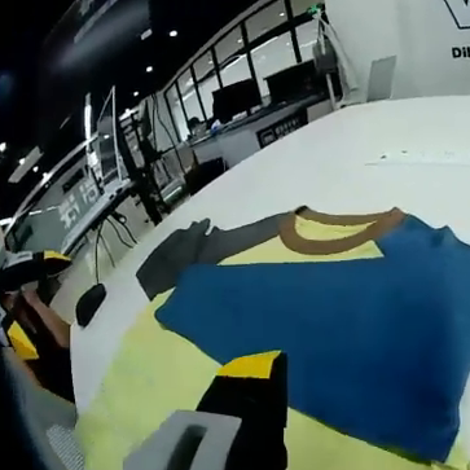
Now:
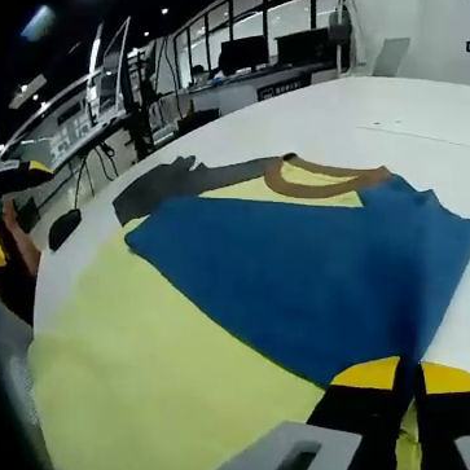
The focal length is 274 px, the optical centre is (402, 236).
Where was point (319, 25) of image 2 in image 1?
[304, 57]
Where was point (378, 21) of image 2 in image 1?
[361, 44]
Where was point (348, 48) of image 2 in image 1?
[338, 76]
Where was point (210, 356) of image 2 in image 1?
hidden
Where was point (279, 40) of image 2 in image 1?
[268, 80]
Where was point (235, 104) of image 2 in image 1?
[237, 151]
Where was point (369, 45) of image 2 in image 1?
[358, 70]
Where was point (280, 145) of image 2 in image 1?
[289, 197]
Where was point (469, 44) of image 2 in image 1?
[454, 50]
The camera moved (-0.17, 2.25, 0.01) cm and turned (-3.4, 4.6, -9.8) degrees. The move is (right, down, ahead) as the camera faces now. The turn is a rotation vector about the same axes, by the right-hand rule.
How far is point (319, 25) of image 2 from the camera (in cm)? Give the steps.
In image 1: (304, 57)
Lens distortion: too large to triangulate
Depth by eye ≈ 266.2 cm
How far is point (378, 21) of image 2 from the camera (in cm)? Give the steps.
In image 1: (361, 44)
Lens distortion: too large to triangulate
Depth by eye ≈ 185.0 cm
